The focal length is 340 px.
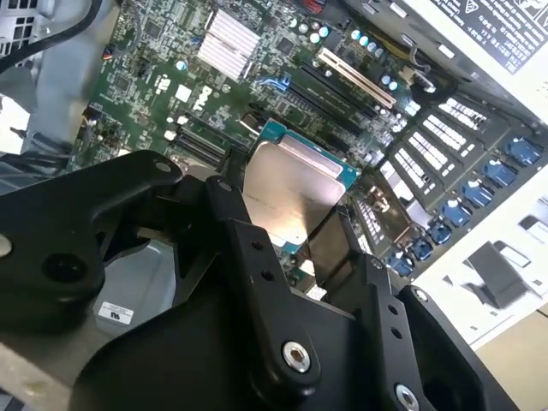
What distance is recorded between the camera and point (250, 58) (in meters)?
0.31

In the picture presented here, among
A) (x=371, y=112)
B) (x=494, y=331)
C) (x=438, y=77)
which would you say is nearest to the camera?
(x=438, y=77)

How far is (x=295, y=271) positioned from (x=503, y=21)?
0.34 m

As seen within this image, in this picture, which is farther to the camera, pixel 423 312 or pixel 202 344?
pixel 423 312

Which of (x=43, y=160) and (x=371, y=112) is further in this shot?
(x=43, y=160)

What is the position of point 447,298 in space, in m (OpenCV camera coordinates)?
(0.265, 0.142, 0.511)

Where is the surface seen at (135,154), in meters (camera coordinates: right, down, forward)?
(-0.043, -0.016, 0.105)

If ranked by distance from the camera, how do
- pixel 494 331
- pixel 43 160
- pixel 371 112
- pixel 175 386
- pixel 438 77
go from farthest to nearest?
pixel 494 331 > pixel 43 160 > pixel 371 112 > pixel 438 77 > pixel 175 386

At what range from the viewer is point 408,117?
34.2cm

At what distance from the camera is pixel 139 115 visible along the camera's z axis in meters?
0.34

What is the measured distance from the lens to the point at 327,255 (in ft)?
0.46

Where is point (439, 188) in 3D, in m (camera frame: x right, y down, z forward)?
(0.134, -0.013, 0.271)

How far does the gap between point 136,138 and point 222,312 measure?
0.32m

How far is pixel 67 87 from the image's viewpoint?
339mm

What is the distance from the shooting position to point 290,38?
304 millimetres

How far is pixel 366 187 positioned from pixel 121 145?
264 millimetres

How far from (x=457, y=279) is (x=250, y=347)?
1.650ft

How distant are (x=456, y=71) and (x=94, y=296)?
10.39 inches

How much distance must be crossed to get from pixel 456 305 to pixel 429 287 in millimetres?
324

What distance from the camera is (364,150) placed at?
0.36m

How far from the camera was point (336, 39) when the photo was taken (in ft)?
0.98

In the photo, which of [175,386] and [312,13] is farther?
[312,13]

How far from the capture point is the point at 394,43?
0.29 meters
